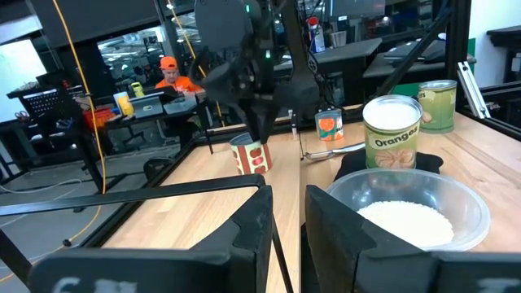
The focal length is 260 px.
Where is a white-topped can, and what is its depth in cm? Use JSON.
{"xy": [393, 111], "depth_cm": 33.1}
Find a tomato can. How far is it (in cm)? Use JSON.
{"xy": [252, 157], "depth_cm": 44.9}
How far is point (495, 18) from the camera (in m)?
2.820
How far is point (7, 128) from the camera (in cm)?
362.2
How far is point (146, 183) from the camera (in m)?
0.595
